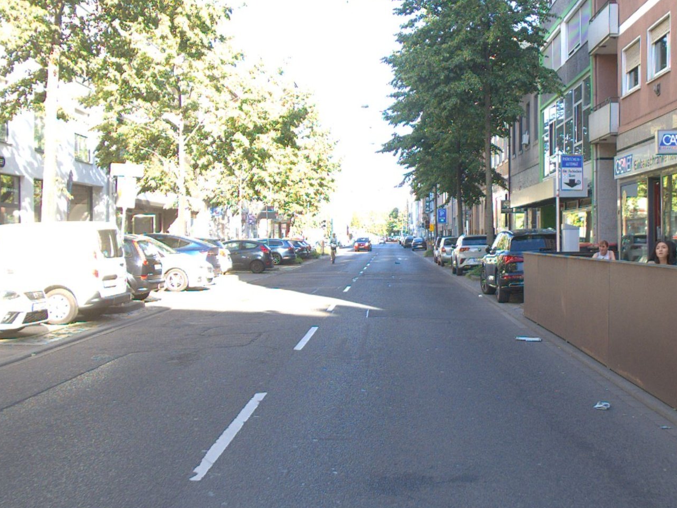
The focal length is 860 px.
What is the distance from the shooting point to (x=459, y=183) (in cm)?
4260

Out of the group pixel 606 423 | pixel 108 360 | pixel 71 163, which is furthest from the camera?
pixel 71 163

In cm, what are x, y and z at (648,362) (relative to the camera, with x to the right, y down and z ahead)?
(321, 108, 866)

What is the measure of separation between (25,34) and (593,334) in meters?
12.1

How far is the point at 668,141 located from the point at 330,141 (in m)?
46.1

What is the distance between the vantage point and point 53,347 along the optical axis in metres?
13.0

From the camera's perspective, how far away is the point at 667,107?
2044 centimetres

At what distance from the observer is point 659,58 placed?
22037 mm

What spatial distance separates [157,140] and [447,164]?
46.2ft

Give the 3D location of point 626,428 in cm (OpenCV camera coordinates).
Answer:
(238, 138, 694)

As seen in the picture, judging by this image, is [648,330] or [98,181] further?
[98,181]

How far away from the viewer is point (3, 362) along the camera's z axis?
11.4 meters

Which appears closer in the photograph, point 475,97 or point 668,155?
point 668,155

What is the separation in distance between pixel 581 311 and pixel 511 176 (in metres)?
36.8

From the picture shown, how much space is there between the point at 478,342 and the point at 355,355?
7.46 feet

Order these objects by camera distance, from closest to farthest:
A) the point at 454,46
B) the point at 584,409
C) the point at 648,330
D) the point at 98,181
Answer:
1. the point at 584,409
2. the point at 648,330
3. the point at 454,46
4. the point at 98,181

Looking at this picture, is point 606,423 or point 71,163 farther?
point 71,163

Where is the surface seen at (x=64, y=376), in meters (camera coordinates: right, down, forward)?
(-3.12, 1.34, 10.16)

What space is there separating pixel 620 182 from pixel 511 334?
1339cm

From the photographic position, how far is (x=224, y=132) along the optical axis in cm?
2971

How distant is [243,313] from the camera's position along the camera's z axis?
57.8ft

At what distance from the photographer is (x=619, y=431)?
269 inches

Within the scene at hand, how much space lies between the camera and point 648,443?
6418mm
